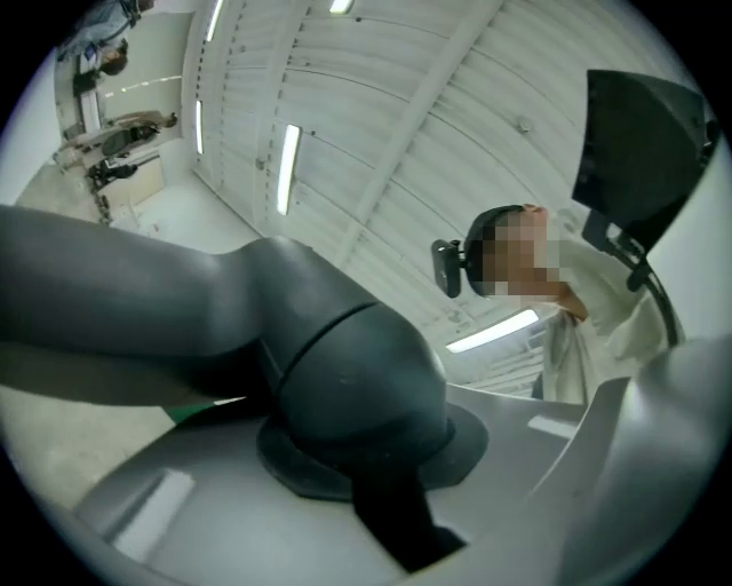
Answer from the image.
Operator: depth of the surface at (467, 215)
Give it in meters.
Robot: 1.38
Operator: Tell me how far into the scene the surface at (499, 367) sits, measured from the camera. Give it in meters.
Robot: 2.02
Operator: The surface at (229, 204) is how far from the camera, in meters?
Robot: 2.97
